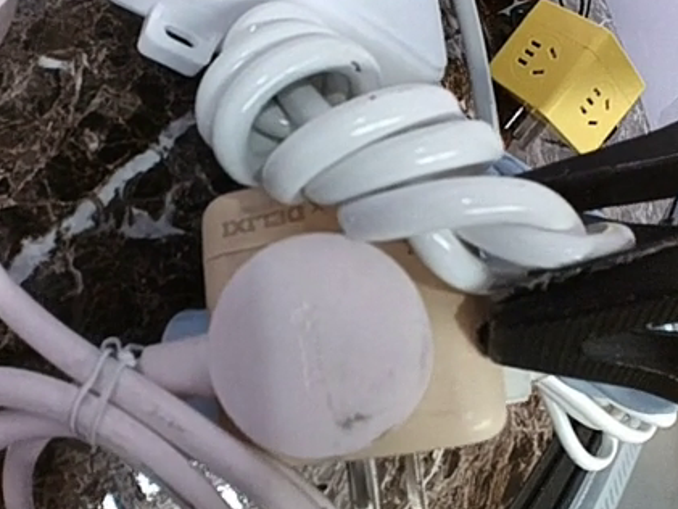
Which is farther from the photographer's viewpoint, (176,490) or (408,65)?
(408,65)

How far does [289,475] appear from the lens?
86 mm

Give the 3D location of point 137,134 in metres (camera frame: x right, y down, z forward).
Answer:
(-0.059, -0.035, 0.153)

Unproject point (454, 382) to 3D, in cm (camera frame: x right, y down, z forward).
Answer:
(2.0, 2.2, 9.2)

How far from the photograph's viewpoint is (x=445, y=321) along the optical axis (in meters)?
0.091

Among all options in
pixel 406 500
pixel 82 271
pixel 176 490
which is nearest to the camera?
pixel 176 490

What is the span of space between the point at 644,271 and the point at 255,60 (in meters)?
0.069

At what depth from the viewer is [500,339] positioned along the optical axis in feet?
0.287

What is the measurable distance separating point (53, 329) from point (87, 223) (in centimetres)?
5.8

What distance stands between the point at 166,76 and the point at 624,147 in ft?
0.434

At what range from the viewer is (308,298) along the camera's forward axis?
0.274 ft

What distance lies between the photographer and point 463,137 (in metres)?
0.081

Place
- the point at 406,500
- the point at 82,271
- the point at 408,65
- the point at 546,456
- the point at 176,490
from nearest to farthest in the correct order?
the point at 176,490, the point at 408,65, the point at 82,271, the point at 406,500, the point at 546,456

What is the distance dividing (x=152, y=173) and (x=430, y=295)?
0.100m

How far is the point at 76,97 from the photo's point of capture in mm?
140

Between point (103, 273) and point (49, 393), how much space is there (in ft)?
0.210

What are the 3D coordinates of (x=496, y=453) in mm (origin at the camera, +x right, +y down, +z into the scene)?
(80, 99, 259)

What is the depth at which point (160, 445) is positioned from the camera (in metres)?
0.082

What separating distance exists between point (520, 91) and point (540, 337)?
8.83 inches

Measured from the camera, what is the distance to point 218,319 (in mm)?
87

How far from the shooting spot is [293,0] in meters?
0.097

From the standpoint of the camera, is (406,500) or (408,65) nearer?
(408,65)
